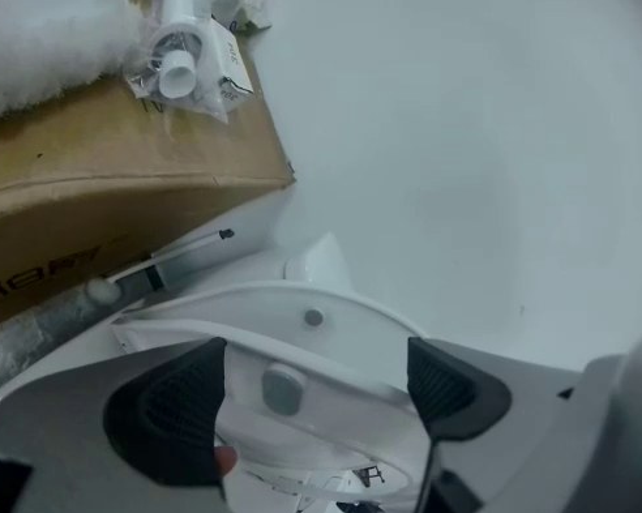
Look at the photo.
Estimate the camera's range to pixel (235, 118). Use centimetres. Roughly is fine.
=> 21
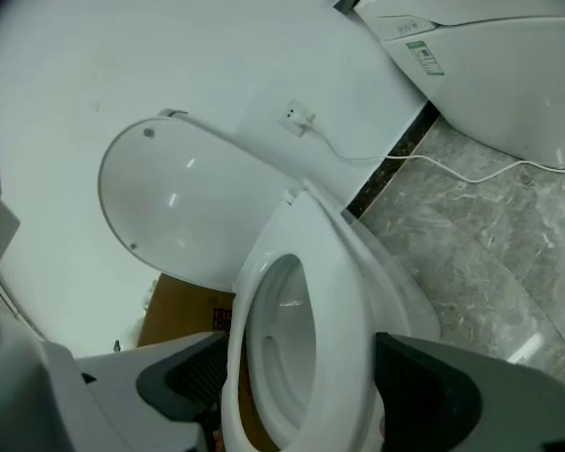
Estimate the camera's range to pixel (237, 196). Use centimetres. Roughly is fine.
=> 32
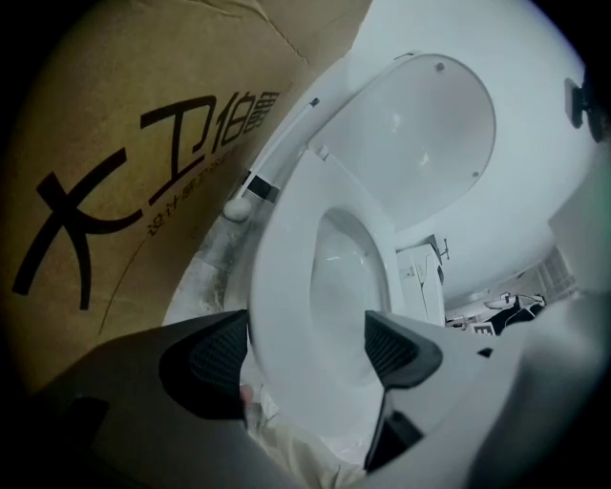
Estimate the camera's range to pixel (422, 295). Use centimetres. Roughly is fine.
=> 56
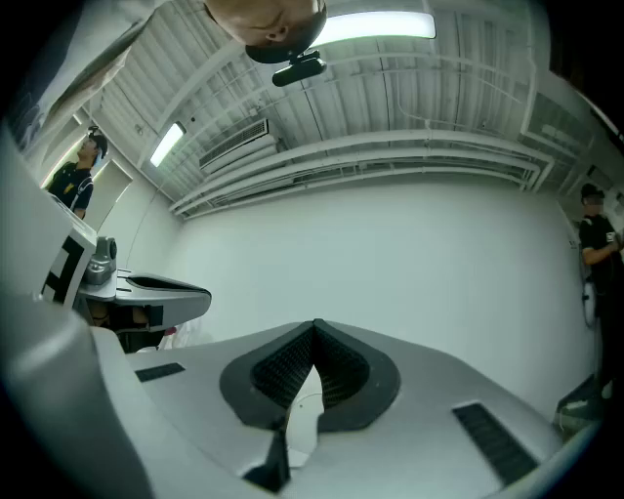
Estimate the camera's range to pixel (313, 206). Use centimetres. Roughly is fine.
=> 153
